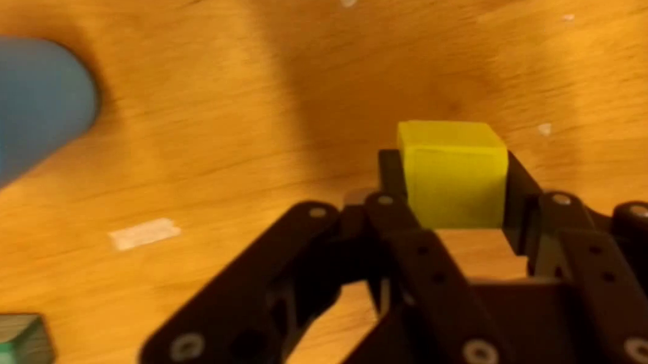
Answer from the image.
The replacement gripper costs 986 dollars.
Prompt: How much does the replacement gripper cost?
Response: The replacement gripper costs 986 dollars.

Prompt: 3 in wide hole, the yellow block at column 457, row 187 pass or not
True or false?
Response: True

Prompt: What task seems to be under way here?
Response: Picking up or moving a block

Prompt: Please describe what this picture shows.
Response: A dark gripper holds a yellow block above a wooden surface, with a rounded blue object and part of a green object at the left edge.

